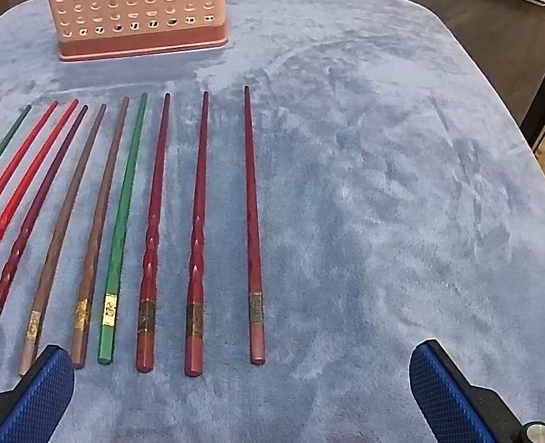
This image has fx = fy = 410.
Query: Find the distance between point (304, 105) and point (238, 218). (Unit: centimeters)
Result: About 13.4 centimetres.
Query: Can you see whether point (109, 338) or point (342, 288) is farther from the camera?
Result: Point (342, 288).
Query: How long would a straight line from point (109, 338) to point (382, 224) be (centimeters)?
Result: About 18.0 centimetres.
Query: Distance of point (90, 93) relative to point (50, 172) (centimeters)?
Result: About 10.9 centimetres.
